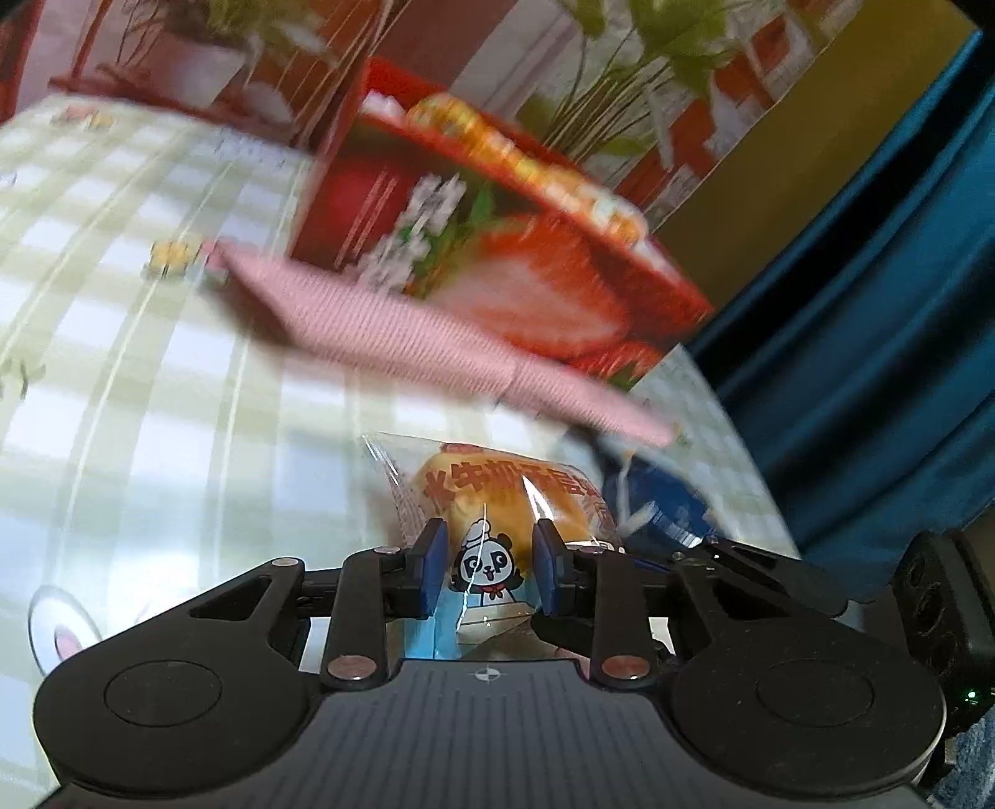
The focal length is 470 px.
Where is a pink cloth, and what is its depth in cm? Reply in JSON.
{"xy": [395, 335], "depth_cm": 25.6}
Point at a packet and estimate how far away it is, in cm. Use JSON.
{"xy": [489, 495], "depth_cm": 14.6}
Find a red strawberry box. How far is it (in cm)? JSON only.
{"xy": [405, 211], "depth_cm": 23.3}
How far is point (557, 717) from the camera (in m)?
0.052
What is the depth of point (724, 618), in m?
0.069
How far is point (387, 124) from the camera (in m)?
0.191
